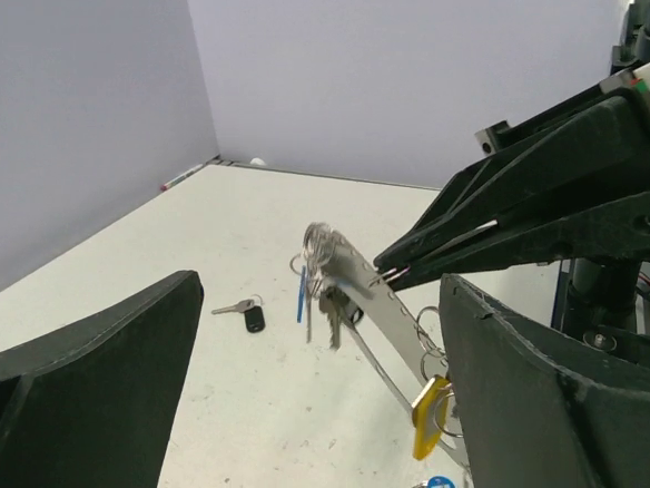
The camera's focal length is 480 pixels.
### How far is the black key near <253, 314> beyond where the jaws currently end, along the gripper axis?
20.0 centimetres

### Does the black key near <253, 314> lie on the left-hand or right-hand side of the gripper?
left

